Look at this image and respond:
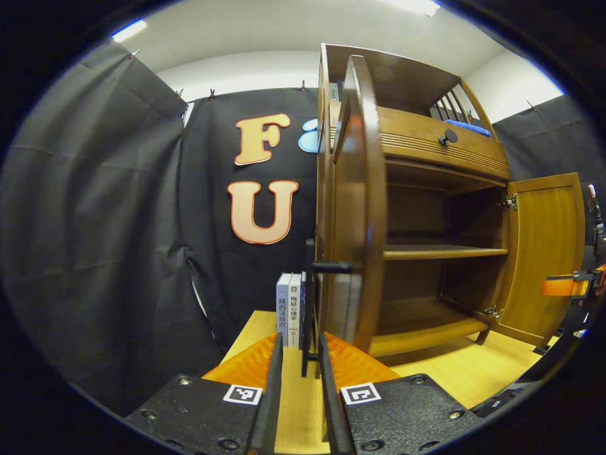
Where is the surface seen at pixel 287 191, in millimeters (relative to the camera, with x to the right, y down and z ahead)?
(-67, -177, 885)

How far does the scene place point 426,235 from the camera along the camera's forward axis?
0.73m

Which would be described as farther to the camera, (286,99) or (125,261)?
(286,99)

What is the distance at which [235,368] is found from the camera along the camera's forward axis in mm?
81

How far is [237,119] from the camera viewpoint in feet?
2.98

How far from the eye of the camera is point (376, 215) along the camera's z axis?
0.16 metres

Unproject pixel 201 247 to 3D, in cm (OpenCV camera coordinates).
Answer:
(-48.3, 10.6, 90.6)

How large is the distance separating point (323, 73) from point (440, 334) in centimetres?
94.9

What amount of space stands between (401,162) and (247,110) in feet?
2.95

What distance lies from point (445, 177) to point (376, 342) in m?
0.56

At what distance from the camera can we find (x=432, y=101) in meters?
0.68

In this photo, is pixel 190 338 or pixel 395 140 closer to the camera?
pixel 395 140

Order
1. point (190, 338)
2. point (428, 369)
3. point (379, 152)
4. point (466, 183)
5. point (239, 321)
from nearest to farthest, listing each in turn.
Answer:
point (379, 152), point (428, 369), point (466, 183), point (190, 338), point (239, 321)

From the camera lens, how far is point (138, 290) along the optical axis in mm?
584

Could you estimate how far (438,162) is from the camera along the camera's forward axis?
1.256 ft

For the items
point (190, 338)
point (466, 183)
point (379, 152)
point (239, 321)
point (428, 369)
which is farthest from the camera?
point (239, 321)

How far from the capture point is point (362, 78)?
165mm

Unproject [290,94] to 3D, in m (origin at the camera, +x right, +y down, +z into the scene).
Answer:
(-0.069, -0.812, 0.906)

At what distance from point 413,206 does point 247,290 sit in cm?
86.1

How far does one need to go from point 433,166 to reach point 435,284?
0.64 m

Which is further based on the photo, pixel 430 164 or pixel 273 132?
pixel 273 132

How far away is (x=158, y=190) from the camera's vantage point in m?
0.74

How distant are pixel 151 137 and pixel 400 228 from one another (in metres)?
1.16
